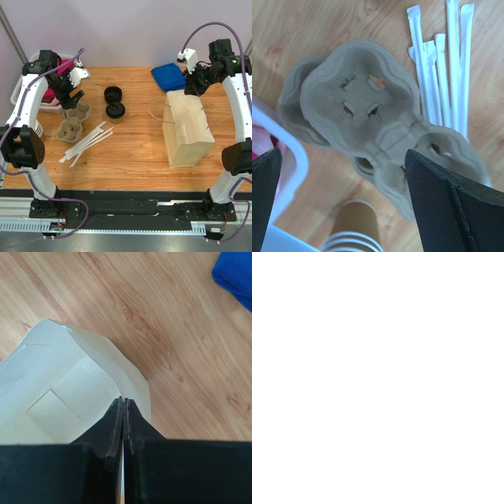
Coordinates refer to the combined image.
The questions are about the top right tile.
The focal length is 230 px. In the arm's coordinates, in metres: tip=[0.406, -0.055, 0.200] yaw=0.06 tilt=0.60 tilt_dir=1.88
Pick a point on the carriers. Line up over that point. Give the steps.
Carriers: at (364, 105)
Where the gripper would land: (362, 113)
Offset right in the picture ≈ 0.003 m
Offset up in the picture ≈ 0.009 m
Picture right, in the arm's axes = (cos(yaw), sin(yaw)) = (cos(0.06), sin(0.06)) = (0.998, 0.060)
Picture up, in the arm's axes = (-sin(yaw), cos(yaw)) = (-0.060, 0.998)
Move = offset right × picture right + offset up × picture up = 0.003 × (0.998, 0.060) + 0.009 × (-0.060, 0.998) = (0.002, 0.009) m
New position = tip + move = (0.406, -0.055) + (0.002, 0.009) = (0.408, -0.046) m
Length of the move = √(0.002² + 0.009²) = 0.009 m
Lined up before moving (within 0.02 m)? 0.009 < 0.02, so yes
